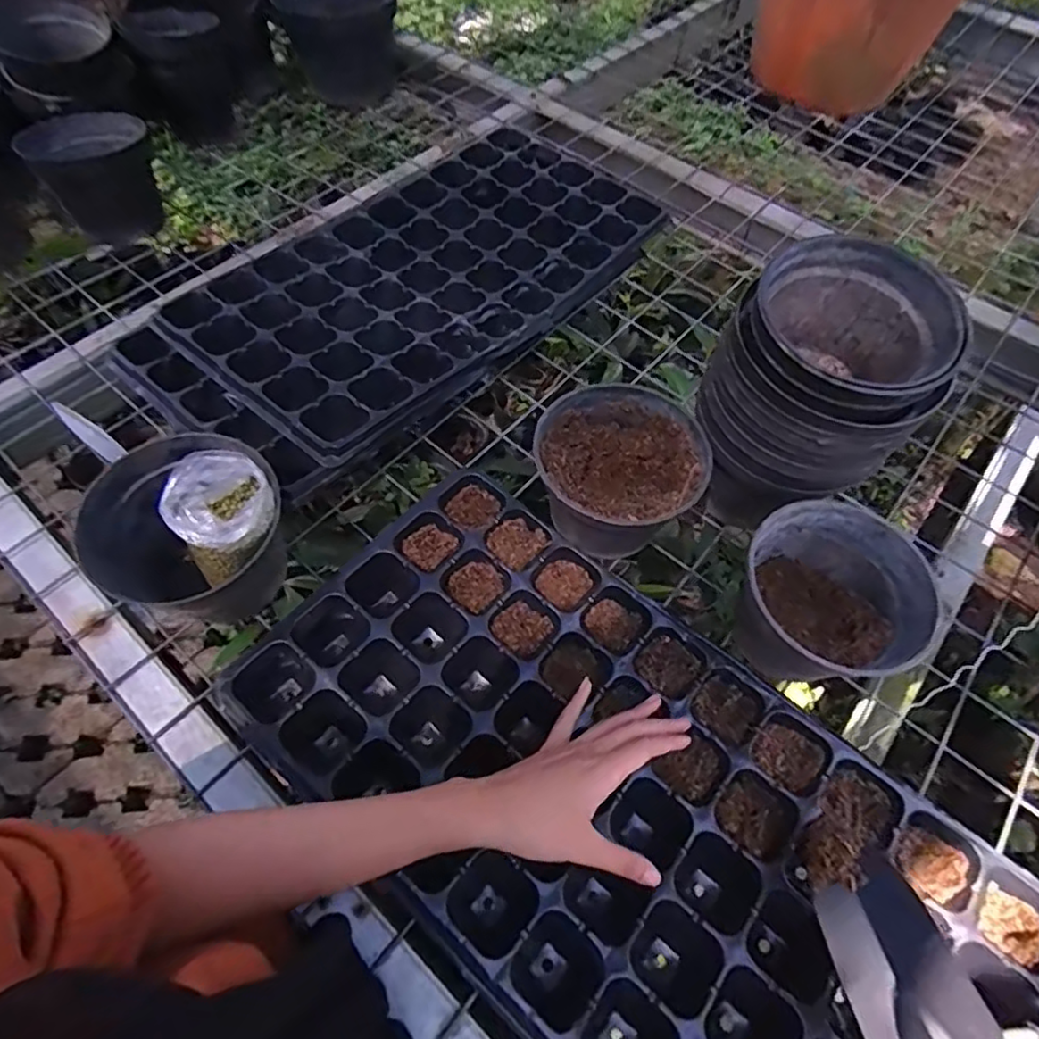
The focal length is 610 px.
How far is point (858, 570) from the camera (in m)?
0.404
